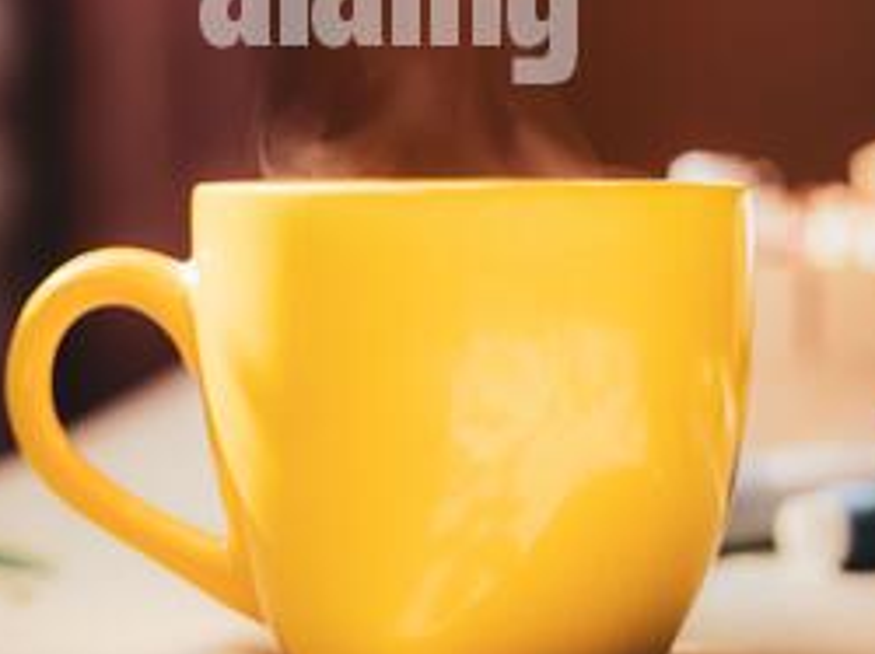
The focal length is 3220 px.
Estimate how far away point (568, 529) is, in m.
0.515
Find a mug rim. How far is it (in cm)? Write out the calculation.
Position in the image: (467, 183)
Endpoints: (194, 190), (747, 190)
Size in pixels = 747 - 194 = 553 px
Physical size ≈ 9.3 cm
Depth = focal length · physical size / size in pixels = 3220 · 9.3 / 553 = 54.2 cm
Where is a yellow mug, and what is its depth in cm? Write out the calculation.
Position in the image: (435, 424)
Endpoints: (8, 382), (736, 445)
Size in pixels = √((736 - 8)² + (445 - 382)²) = 731 px
Physical size ≈ 11.7 cm
Depth = focal length · physical size / size in pixels = 3220 · 11.7 / 731 = 51.5 cm
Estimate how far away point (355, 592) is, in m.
0.520
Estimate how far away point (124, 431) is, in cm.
81.1
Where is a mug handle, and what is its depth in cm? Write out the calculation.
Position in the image: (54, 442)
Endpoints: (68, 264), (250, 617)
Size in pixels = √((250 - 68)² + (617 - 264)²) = 397 px
Physical size ≈ 6.8 cm
Depth = focal length · physical size / size in pixels = 3220 · 6.8 / 397 = 55.2 cm
